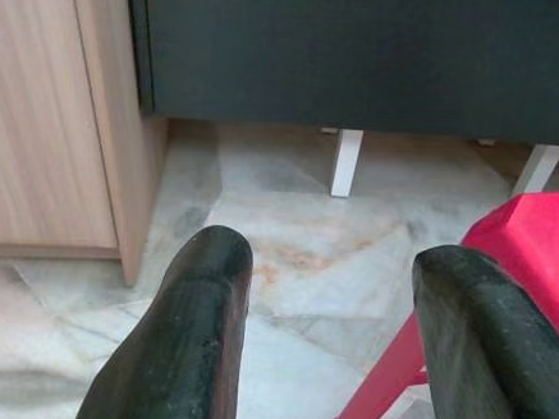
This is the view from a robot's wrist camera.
Is pixel (444, 261) nearer to the camera than pixel (8, 325), or the other way round?
Answer:
Pixel (444, 261)
Tell me which of pixel (485, 286) and pixel (207, 156) is more distant from the lens.
Answer:
Pixel (207, 156)
I want to know how far pixel (485, 286) is from pixel (207, 156). No need to be exact.
Answer:
Approximately 1007 millimeters
Pixel (19, 328) — depth? No need to be exact.
Answer:
Approximately 729 millimeters
